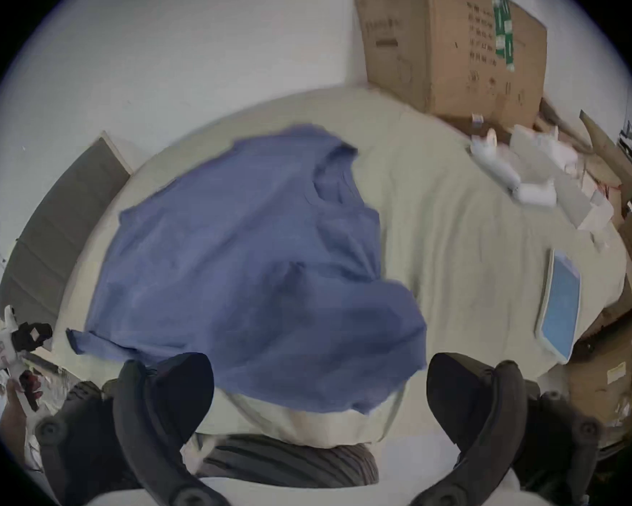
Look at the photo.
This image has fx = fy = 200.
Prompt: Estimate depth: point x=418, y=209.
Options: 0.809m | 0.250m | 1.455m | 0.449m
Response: 0.250m

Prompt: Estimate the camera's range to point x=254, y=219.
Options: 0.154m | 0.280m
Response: 0.280m

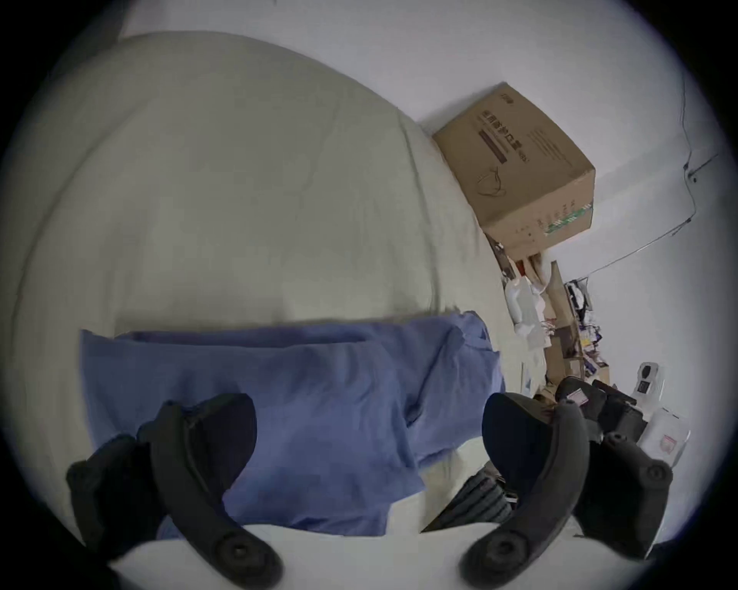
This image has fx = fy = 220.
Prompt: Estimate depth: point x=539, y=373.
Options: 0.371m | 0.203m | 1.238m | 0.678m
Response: 0.678m

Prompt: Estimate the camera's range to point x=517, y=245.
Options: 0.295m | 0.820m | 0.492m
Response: 0.820m

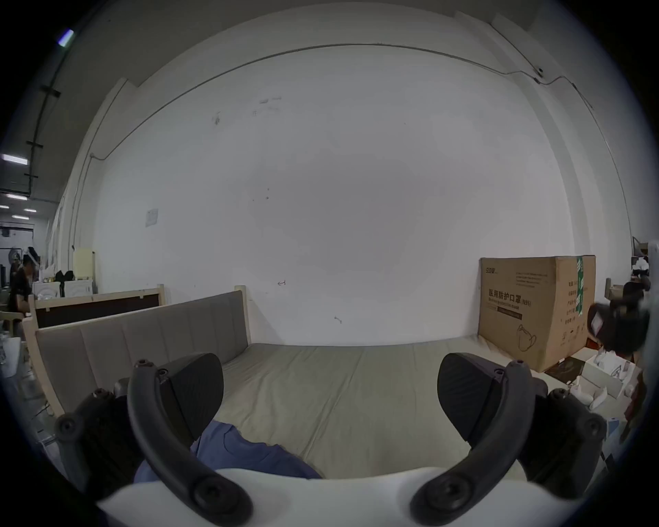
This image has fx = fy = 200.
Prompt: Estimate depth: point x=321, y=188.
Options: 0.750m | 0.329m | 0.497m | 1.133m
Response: 1.133m

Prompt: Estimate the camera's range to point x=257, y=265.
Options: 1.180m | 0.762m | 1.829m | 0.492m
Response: 1.180m

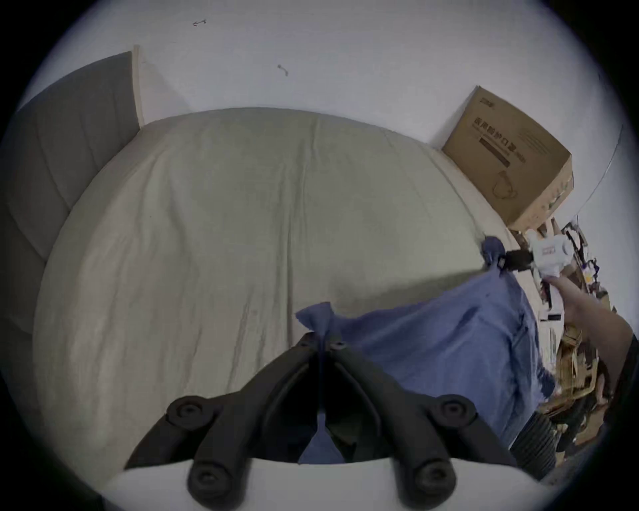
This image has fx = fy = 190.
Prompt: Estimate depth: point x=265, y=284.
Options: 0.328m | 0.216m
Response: 0.216m

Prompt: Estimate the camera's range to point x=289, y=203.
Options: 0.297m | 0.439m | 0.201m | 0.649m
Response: 0.297m

